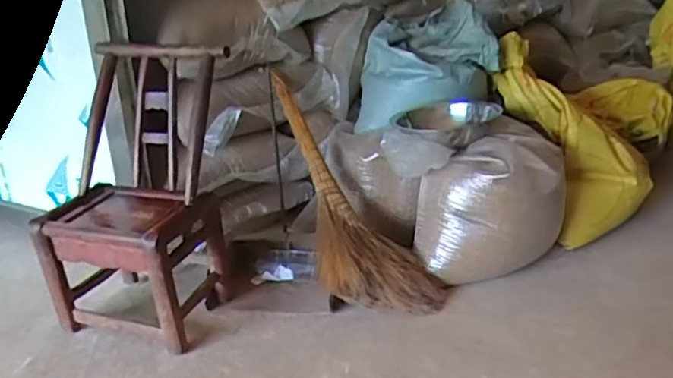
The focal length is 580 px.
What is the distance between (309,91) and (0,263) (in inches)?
42.03

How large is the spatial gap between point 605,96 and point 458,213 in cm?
116.9

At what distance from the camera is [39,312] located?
146.8cm

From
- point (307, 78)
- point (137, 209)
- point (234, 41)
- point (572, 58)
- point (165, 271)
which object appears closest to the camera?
point (165, 271)

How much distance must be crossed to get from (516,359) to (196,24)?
3.629 ft

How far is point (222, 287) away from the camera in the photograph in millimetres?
1458

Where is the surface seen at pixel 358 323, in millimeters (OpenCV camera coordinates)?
(52, 315, 1358)

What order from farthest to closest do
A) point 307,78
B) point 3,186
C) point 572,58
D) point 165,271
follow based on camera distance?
point 572,58 > point 3,186 > point 307,78 > point 165,271

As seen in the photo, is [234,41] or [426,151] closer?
[426,151]

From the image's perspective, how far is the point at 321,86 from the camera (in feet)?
5.755

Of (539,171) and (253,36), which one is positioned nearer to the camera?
(539,171)

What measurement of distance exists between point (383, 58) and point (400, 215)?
446 millimetres

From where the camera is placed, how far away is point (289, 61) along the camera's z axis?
1.687 metres

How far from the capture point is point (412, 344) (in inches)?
49.59

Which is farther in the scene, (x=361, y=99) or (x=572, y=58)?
(x=572, y=58)

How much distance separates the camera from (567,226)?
164.7 centimetres

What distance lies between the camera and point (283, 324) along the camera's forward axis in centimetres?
138.1

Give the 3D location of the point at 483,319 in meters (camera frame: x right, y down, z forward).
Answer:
(0.333, 0.297, 1.319)

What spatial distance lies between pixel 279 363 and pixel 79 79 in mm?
997

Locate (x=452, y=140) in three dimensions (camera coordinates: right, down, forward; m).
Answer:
(0.288, -0.122, 1.444)

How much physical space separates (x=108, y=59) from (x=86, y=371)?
2.401ft

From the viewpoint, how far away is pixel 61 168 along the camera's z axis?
179.6 centimetres

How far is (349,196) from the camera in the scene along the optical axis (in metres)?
1.580
